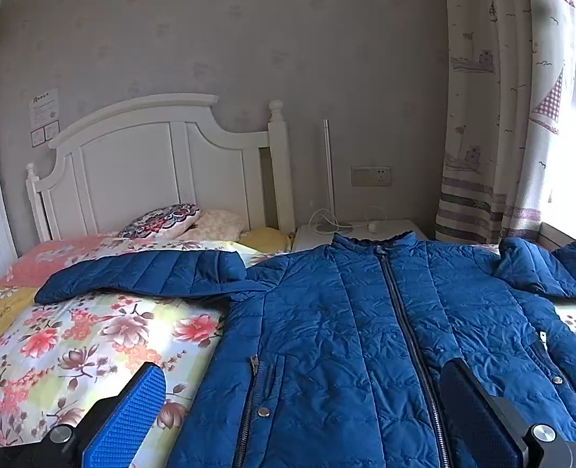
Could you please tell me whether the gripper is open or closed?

The gripper is open.

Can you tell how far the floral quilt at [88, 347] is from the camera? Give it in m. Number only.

0.4

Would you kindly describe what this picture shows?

A blue jacket with its sleeves spread out lies on a floral-covered bed with a white headboard, in front of a grey wall and a patterned curtain, with a gripper's two blue-padded fingers at the bottom edge.

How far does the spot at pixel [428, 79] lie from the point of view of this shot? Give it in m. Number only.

1.2

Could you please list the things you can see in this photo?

I can see a blue jacket, a bed with a floral cover and white headboard, pillows, a curtain, a wall socket panel, a thin upright pole, a cable, papers on the wall and two gripper fingers.

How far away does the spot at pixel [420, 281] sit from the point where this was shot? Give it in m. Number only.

0.5

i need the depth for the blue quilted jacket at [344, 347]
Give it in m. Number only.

0.4

